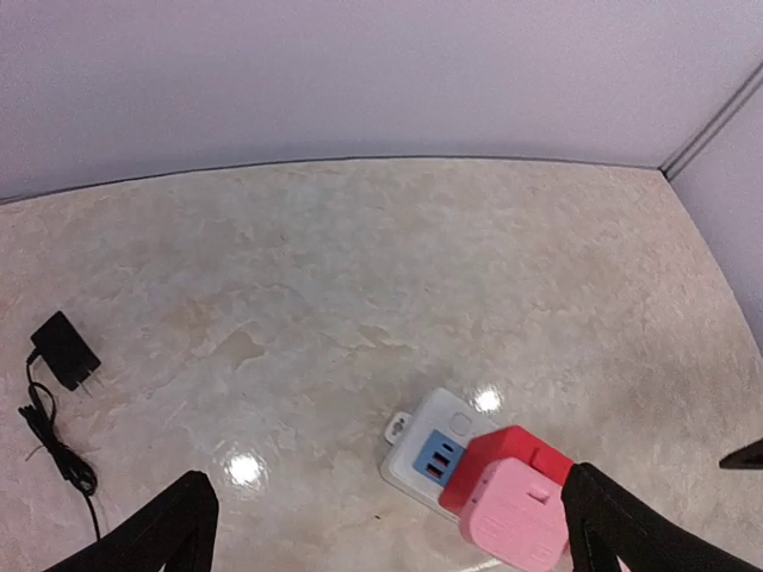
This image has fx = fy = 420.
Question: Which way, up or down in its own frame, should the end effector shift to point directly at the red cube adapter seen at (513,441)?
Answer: Down.

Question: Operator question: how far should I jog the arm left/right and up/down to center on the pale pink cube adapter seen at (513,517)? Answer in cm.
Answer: Right by 7.1 cm and down by 11.6 cm.

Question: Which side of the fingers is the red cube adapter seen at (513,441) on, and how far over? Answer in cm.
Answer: Right by 7.9 cm.

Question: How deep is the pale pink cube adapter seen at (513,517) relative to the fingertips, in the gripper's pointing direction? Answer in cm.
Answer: Approximately 6.2 cm.

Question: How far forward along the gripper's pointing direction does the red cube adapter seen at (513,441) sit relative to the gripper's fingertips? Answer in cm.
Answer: Approximately 11.0 cm.

